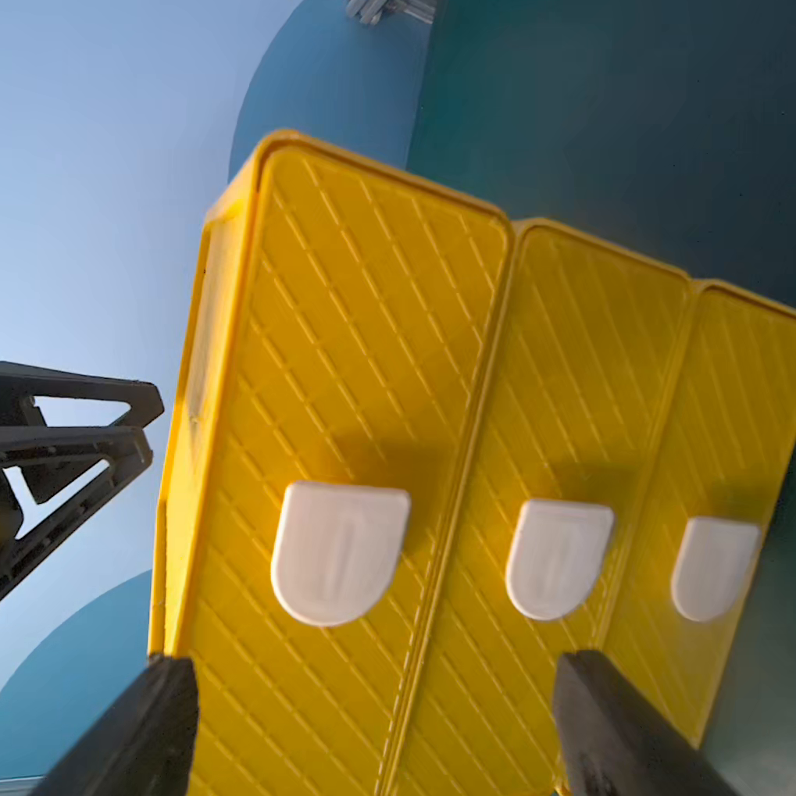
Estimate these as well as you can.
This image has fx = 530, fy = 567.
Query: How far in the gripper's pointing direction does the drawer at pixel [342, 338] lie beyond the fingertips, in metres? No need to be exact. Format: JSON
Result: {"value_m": 0.07}
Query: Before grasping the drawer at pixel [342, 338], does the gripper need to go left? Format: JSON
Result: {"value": true}
